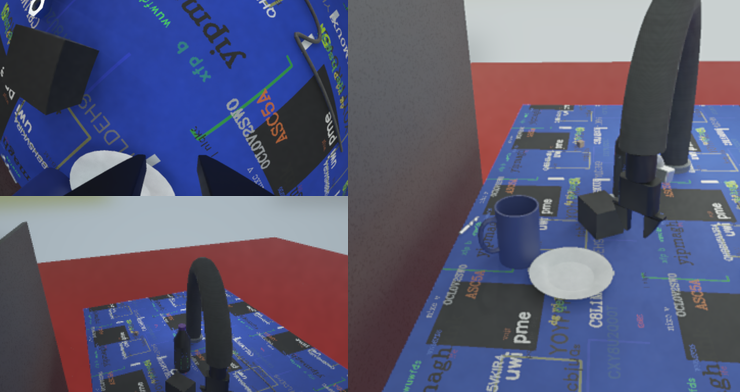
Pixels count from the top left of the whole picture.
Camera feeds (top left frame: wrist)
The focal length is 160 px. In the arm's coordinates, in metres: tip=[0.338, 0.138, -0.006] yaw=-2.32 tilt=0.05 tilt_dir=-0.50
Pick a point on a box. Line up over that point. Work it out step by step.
Box: pixel (47, 69)
Where the gripper would land: (172, 126)
Error right in the picture ≈ -0.101 m
Error up in the picture ≈ 0.065 m
Picture right, in the arm's axes = (cos(yaw), sin(yaw)) = (cos(-2.32), sin(-2.32)) = (-0.681, -0.732)
Picture up, in the arm's axes = (-sin(yaw), cos(yaw)) = (0.732, -0.681)
Move = error right * picture right + error up * picture up = -0.101 * (-0.681, -0.732) + 0.065 * (0.732, -0.681) = (0.116, 0.030) m
New position = tip + move = (0.338, 0.138) + (0.116, 0.030) = (0.454, 0.168) m
Length of the move = sqrt(0.116^2 + 0.030^2) = 0.120 m
Lined up already (within 0.02 m)? 0.120 >= 0.02, so no
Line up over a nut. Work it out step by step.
Nut: pixel (43, 8)
Where the gripper would land: (172, 126)
Error right in the picture ≈ -0.168 m
Error up in the picture ≈ 0.157 m
Picture right, in the arm's axes = (cos(yaw), sin(yaw)) = (cos(-2.32), sin(-2.32)) = (-0.681, -0.732)
Picture up, in the arm's axes = (-sin(yaw), cos(yaw)) = (0.732, -0.681)
Move = error right * picture right + error up * picture up = -0.168 * (-0.681, -0.732) + 0.157 * (0.732, -0.681) = (0.229, 0.016) m
New position = tip + move = (0.338, 0.138) + (0.229, 0.016) = (0.567, 0.154) m
Length of the move = sqrt(0.229^2 + 0.016^2) = 0.230 m
Lined up already (within 0.02 m)? 0.230 >= 0.02, so no
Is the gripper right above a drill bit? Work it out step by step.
Drill bit: pixel (10, 170)
Where the gripper would land: (172, 126)
Error right in the picture ≈ -0.345 m
Error up in the picture ≈ -0.113 m
Picture right, in the arm's axes = (cos(yaw), sin(yaw)) = (cos(-2.32), sin(-2.32)) = (-0.681, -0.732)
Picture up, in the arm's axes = (-sin(yaw), cos(yaw)) = (0.732, -0.681)
Move = error right * picture right + error up * picture up = -0.345 * (-0.681, -0.732) + (-0.113) * (0.732, -0.681) = (0.152, 0.329) m
New position = tip + move = (0.338, 0.138) + (0.152, 0.329) = (0.490, 0.467) m
Length of the move = sqrt(0.152^2 + 0.329^2) = 0.362 m
Lined up (within 0.02 m)? 0.362 >= 0.02, so no
